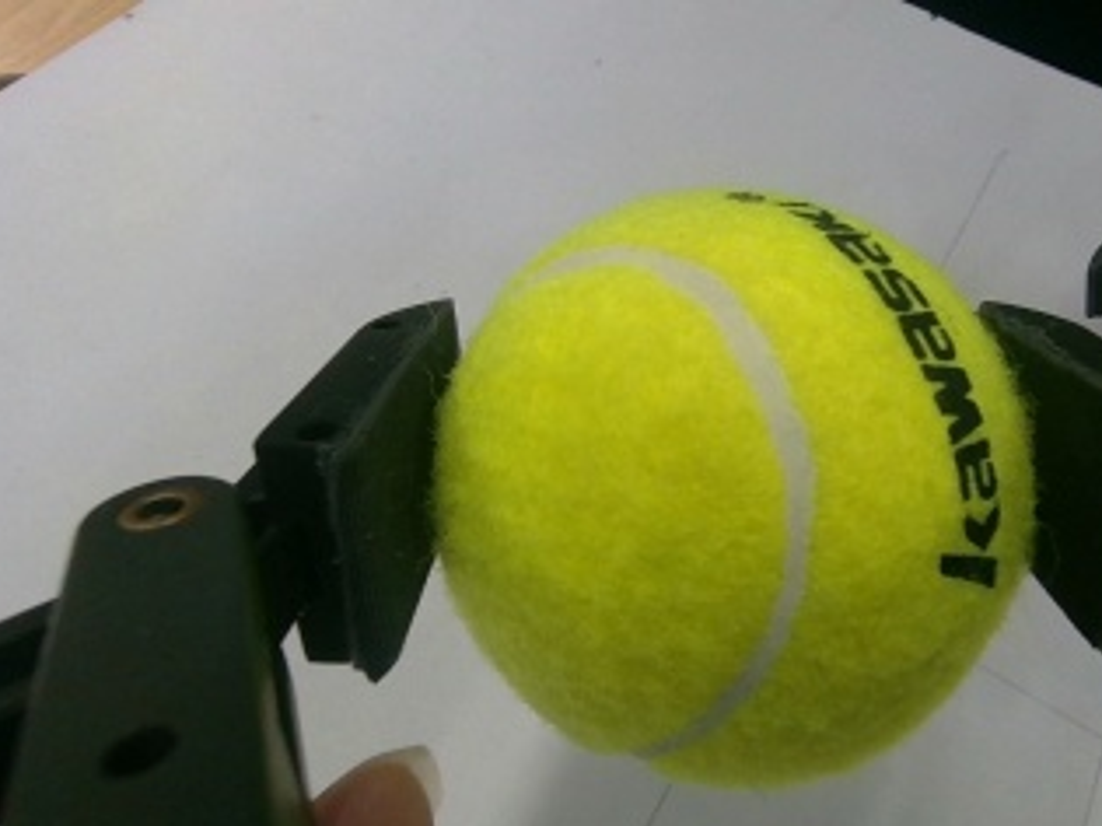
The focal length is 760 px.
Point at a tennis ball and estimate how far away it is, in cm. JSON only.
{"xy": [739, 498], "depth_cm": 7.3}
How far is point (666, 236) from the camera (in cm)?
8.4
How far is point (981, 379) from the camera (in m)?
0.081
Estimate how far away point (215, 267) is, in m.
0.232
